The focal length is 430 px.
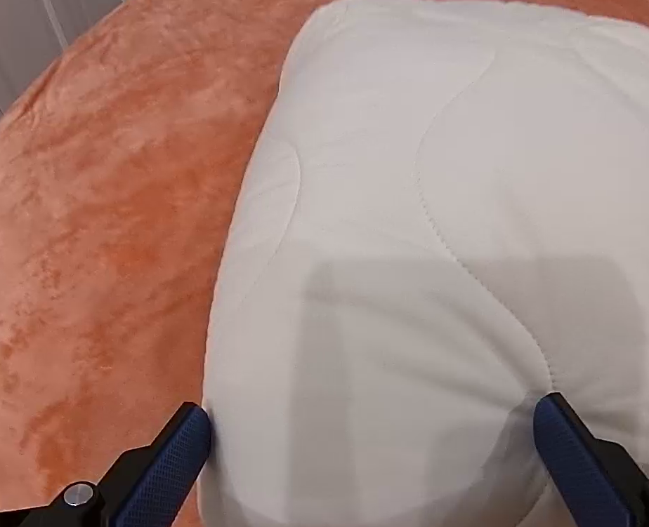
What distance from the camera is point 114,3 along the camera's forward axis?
4.038 ft

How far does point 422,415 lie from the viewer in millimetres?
99

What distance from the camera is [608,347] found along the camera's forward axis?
0.322ft

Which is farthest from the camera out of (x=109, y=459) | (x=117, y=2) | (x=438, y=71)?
(x=117, y=2)

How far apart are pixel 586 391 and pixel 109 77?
483 mm

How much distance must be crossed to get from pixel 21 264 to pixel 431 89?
0.286 m

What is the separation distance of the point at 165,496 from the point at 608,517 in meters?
0.091

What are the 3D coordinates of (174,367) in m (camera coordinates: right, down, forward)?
(-0.077, 0.051, 0.204)

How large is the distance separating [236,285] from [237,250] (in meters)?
0.013

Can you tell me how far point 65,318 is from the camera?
22.5cm

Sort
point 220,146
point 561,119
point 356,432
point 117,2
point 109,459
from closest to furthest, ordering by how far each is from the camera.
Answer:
point 356,432
point 561,119
point 109,459
point 220,146
point 117,2

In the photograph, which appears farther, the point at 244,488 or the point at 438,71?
the point at 438,71

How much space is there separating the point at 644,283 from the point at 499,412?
0.193ft

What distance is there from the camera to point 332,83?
160mm

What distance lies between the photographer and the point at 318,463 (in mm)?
98

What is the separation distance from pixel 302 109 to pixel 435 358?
4.26 inches

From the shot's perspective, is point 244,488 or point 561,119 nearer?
point 244,488

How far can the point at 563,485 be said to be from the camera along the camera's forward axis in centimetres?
7.7

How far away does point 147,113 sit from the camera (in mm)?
338

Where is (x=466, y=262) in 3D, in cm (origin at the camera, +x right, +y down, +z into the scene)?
(3.7, -0.1, 11.0)

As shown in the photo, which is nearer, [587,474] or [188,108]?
[587,474]

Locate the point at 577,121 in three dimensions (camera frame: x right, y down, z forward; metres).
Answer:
(0.084, -0.050, 0.122)

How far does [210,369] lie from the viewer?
123 millimetres
